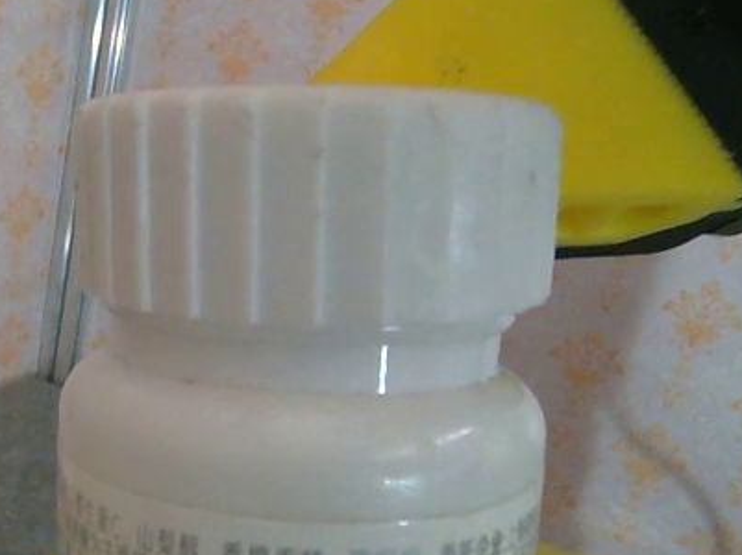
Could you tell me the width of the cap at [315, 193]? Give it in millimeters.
19mm.
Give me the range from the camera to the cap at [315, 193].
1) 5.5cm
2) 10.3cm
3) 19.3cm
1
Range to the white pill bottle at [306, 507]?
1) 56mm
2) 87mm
1
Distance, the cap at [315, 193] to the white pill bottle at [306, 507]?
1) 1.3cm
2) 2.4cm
2
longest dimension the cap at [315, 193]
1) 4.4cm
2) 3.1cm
1
